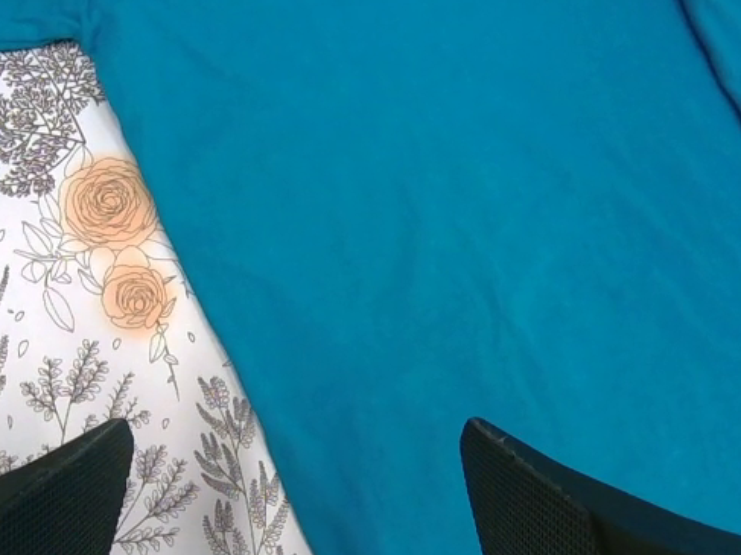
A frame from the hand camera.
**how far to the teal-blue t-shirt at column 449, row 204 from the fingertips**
15.1 cm

